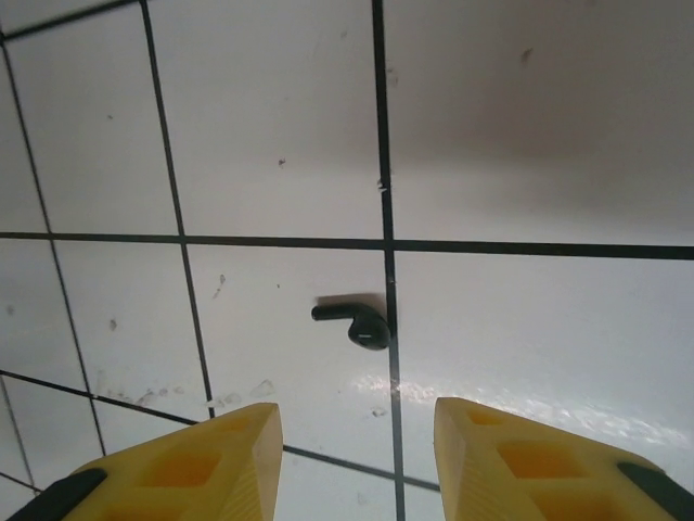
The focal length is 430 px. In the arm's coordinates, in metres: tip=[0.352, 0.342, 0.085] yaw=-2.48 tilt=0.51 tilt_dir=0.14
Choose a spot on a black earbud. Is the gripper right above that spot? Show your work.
Black earbud: at (370, 331)
Going straight down, the gripper lands at: (438, 321)
Offset right in the picture ≈ -0.023 m
Offset up in the picture ≈ -0.005 m
Picture right, in the arm's axes = (cos(yaw), sin(yaw)) = (cos(-2.48), sin(-2.48)) = (-0.789, -0.614)
Picture up, in the arm's axes = (-sin(yaw), cos(yaw)) = (0.614, -0.789)
Move = offset right · picture right + offset up · picture up = -0.023 · (-0.789, -0.614) + (-0.005) · (0.614, -0.789) = (0.015, 0.018) m
Goal = tip + move = (0.352, 0.342) + (0.015, 0.018) = (0.367, 0.360) m
Distance to move = √(0.015² + 0.018²) = 0.023 m
Lined up (within 0.02 m)? 0.023 ≥ 0.02, so no
